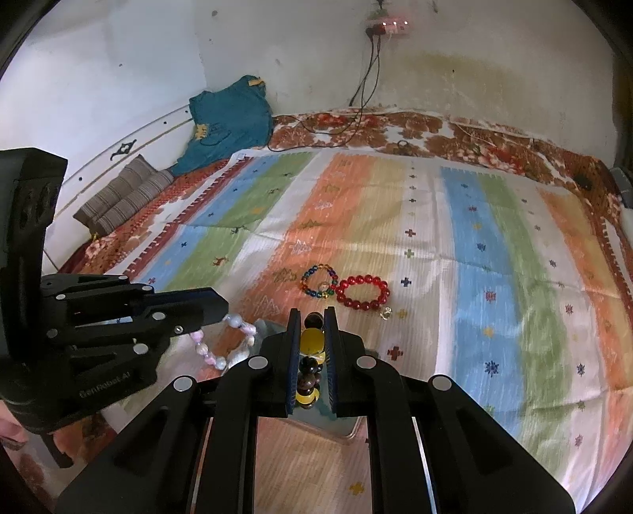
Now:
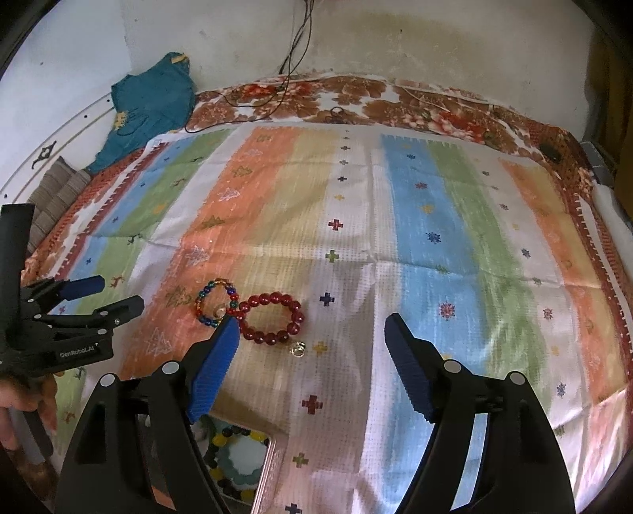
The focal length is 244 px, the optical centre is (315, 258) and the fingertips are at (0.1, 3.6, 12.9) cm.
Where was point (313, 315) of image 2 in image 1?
[396, 292]
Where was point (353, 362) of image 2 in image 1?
[425, 325]
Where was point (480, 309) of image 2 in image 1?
[514, 299]
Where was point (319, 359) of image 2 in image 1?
[400, 321]
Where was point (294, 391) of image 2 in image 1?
[382, 342]
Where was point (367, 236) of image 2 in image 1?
[433, 242]
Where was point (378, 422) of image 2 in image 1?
[442, 367]
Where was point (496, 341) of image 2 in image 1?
[526, 323]
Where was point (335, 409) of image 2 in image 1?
[412, 355]
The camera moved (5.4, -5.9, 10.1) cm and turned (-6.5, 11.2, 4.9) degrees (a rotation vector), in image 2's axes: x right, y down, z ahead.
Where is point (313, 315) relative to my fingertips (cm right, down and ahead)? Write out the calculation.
Same point in image 1: (396, 292)
Lens distortion: small
Without the rotation = (396, 292) rotated by (6.5, -11.2, -4.9) degrees = (347, 258)
Parallax in y = 258 − 315 = -57 px
Pixels from centre = 258 − 258 = 0 px
Depth = (focal length × move down − pixels from centre × move ahead) ÷ parallax = (244 × (-5.9) − 0 × 10.1) ÷ (-57) = (-1439.6 − 0) ÷ (-57) = -1439.6 ÷ (-57) = 25.3 cm
Right of the camera = (x − centre x) × depth ÷ focal length = (313 − 315) × 25.3 ÷ 244 = -0.2 cm
Down from the camera = (y − centre y) × depth ÷ focal length = (315 − 258) × 25.3 ÷ 244 = 5.9 cm
From the fingertips = (right, down, depth) − fingertips = (-0.2, 5.9, 25.3) − (0.1, 3.6, 12.9) = (-0.3, 2.3, 12.4) cm
Is that point where the fingertips would close? no
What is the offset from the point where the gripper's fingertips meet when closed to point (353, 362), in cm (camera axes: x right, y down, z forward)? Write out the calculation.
Same point in image 1: (425, 325)
Lens distortion: significant, but it mostly cancels in the depth
Without the rotation = (425, 325) rotated by (6.5, -11.2, -4.9) degrees = (374, 286)
Parallax in y = 286 − 362 = -76 px
Pixels from centre = 286 − 258 = 28 px
Depth = (focal length × move down − pixels from centre × move ahead) ÷ parallax = (244 × (-5.9) − 28 × 10.1) ÷ (-76) = (-1439.6 − 282.8) ÷ (-76) = -1722.4 ÷ (-76) = 22.7 cm
Right of the camera ≈ 3.7 cm
Down from the camera ≈ 10.4 cm
From the fingertips = (right, down, depth) − fingertips = (3.7, 10.4, 22.7) − (0.1, 3.6, 12.9) = (3.6, 6.8, 9.8) cm
Is that point where the fingertips would close? no
